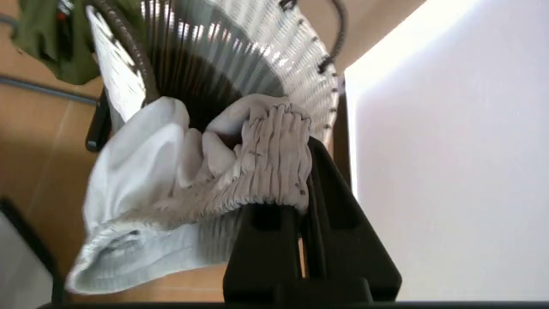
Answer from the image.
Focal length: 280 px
| farther from lens, point column 455, row 191 or point column 419, row 39 | Point column 419, row 39 |
| camera-to-point column 509, row 179 distance | 52 cm |
| extra camera distance point column 356, row 122 compared to point column 413, row 205 | 24 cm |
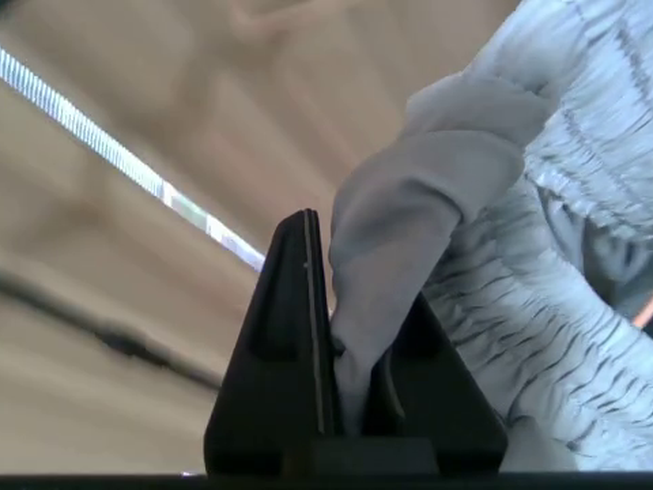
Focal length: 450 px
| farther from lens, point column 202, row 192 or point column 170, row 48 | Point column 202, row 192 |
| camera-to-point column 215, row 215 distance | 80 cm |
